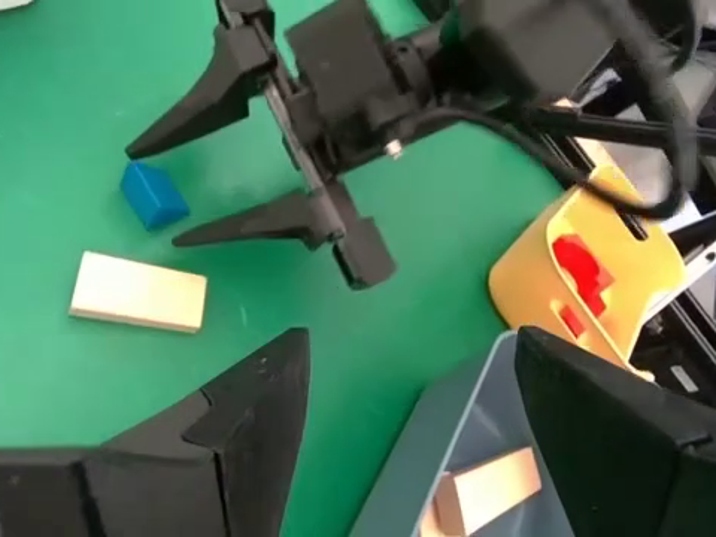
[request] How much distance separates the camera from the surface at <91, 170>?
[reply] around 26.1 centimeters
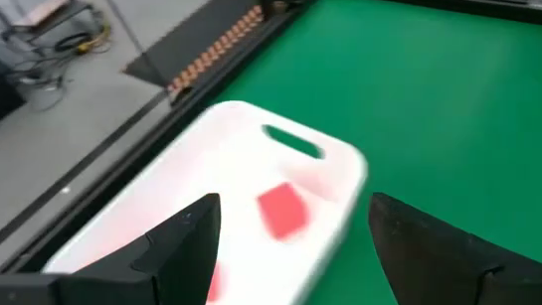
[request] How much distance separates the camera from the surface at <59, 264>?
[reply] around 20.0 centimeters
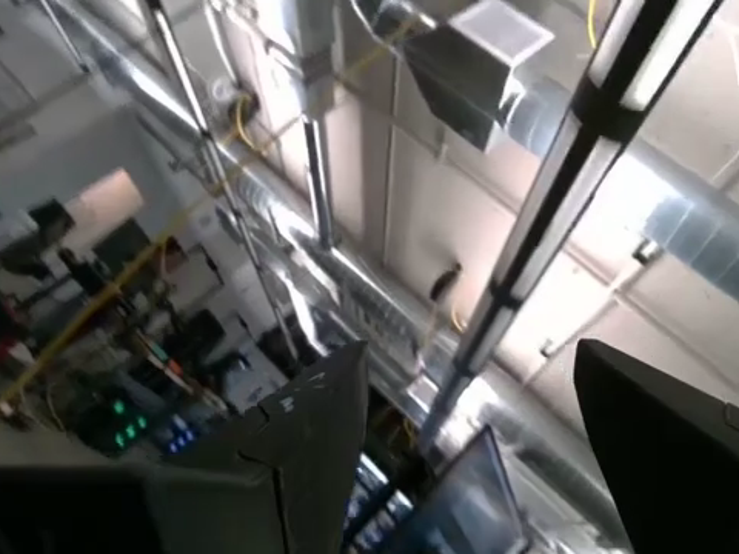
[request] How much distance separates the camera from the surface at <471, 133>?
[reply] around 225.4 centimeters
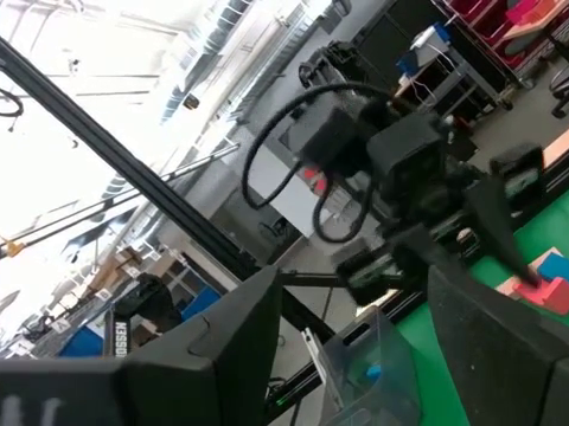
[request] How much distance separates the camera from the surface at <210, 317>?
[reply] around 7.4 centimeters
